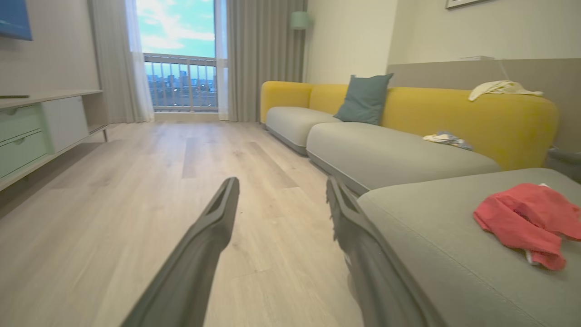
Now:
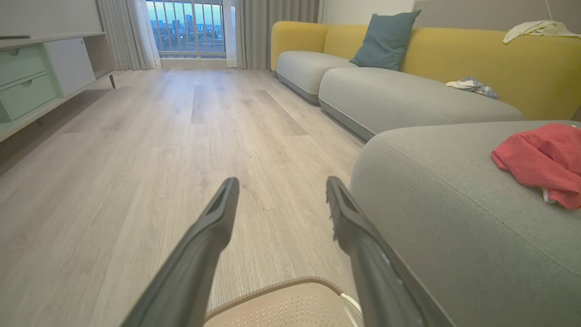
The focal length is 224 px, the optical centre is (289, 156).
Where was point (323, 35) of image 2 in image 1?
[308, 92]
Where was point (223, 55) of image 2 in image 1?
[215, 109]
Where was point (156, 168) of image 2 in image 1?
[144, 227]
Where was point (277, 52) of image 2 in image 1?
[266, 107]
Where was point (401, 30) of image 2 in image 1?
[377, 90]
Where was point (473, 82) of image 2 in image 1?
[447, 136]
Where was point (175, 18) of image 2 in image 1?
[170, 73]
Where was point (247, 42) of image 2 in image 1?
[239, 98]
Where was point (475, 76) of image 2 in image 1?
[449, 130]
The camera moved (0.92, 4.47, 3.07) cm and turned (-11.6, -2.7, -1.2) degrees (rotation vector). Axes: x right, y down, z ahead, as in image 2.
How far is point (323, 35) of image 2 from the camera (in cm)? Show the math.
In image 1: (308, 92)
Lens distortion: small
Corrected for the turn = (308, 92) rotated by (11.6, 2.7, 1.2) degrees = (323, 39)
Parallax in y = 39 - 35 = 4 px, too small to triangulate
Estimated depth ~ 281.1 cm
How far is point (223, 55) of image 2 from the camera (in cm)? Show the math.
In image 1: (215, 109)
Lens distortion: small
Corrected for the turn = (215, 109) rotated by (11.6, 2.7, 1.2) degrees = (224, 58)
Parallax in y = 58 - 55 = 3 px, too small to triangulate
Estimated depth ~ 364.5 cm
